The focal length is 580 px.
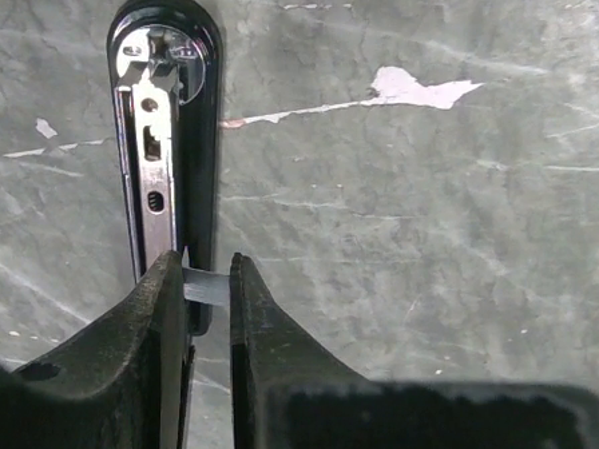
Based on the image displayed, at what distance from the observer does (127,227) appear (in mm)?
233

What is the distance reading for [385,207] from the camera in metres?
0.225

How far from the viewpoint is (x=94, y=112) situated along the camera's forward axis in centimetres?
19.9

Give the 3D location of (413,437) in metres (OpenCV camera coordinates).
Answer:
(0.006, 0.012, 0.033)

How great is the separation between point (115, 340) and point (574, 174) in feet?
0.599

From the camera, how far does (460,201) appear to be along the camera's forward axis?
223 millimetres

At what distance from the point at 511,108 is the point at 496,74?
0.048ft

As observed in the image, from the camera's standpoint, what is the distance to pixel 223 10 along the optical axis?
0.577ft

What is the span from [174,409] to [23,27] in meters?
0.141

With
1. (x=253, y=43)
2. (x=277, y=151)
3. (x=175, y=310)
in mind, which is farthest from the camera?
(x=277, y=151)

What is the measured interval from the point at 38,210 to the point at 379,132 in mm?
140

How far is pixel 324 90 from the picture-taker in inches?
7.63

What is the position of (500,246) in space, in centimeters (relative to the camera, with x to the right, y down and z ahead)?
(7.8, 0.8, 23.7)

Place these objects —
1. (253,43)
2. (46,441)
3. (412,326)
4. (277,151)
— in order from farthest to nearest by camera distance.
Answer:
(412,326) → (277,151) → (253,43) → (46,441)

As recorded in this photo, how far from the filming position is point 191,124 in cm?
19.1

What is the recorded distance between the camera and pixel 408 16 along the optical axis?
17.8 centimetres

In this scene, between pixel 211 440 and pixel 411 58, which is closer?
pixel 411 58

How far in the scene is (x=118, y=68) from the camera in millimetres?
178

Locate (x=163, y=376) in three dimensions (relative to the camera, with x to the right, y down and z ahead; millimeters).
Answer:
(-21, 24, 89)

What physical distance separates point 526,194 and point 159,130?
135 mm

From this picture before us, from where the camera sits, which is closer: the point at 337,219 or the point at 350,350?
the point at 337,219

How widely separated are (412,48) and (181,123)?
0.078m
